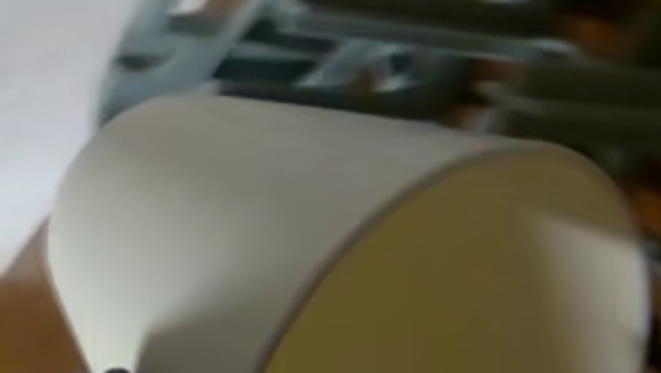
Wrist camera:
How far off is the spot at (577,12) from whoever took this picture? [inches] Number only.
8.6
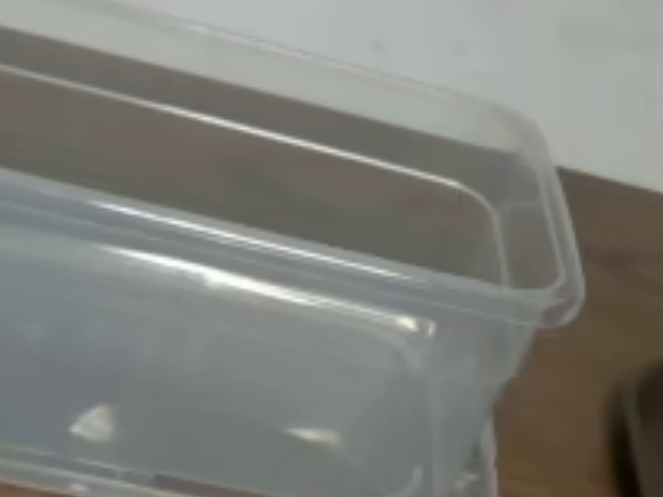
How far off is the spot at (437,469) from whoever took this picture? [inches] Number only.
12.8
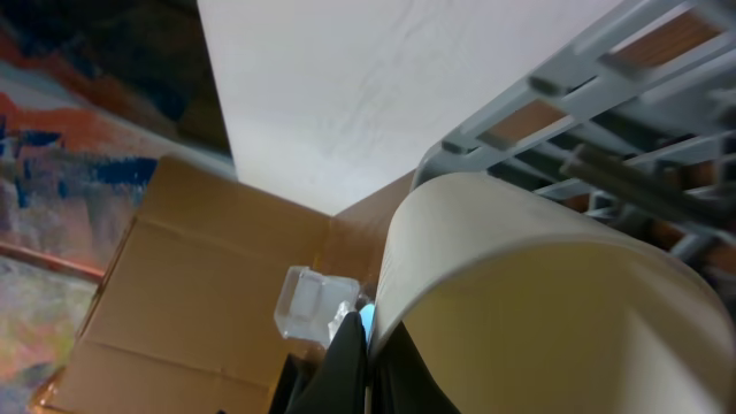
How far off is the spot at (68,137) from whoever took this picture? [inches] Number only.
46.0
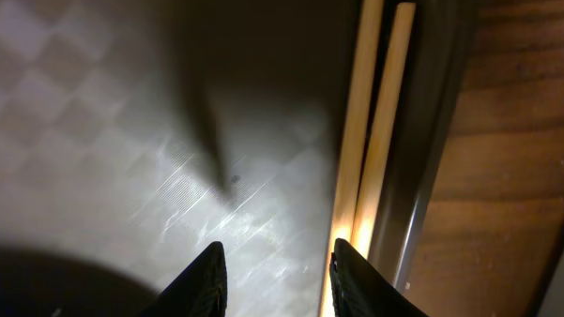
How far off is the spot at (251,35) from whoever took this picture? [inches] Number only.
3.3
